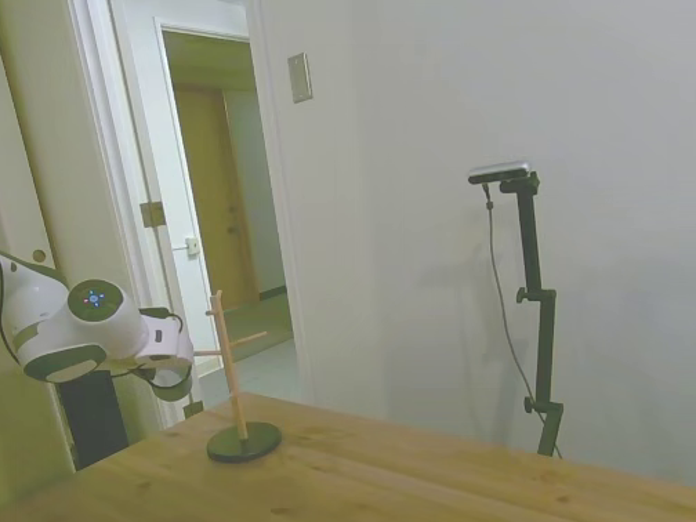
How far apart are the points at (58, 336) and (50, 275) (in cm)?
11.6
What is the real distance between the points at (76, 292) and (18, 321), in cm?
9.9
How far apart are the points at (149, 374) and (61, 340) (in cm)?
28.3
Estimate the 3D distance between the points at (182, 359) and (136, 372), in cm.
13.6
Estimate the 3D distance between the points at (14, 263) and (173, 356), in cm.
26.5
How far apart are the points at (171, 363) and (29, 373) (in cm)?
24.2
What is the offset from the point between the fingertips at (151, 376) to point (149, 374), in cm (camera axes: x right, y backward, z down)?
1.2, 4.4, -0.6
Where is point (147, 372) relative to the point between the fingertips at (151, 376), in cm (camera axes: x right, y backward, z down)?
1.1, 5.9, -1.3
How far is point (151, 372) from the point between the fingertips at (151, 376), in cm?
6.2
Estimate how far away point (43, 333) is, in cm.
74.9
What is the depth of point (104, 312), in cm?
74.3
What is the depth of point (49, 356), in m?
0.749
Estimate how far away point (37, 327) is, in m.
0.754
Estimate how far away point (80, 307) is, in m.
0.738
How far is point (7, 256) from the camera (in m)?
0.736
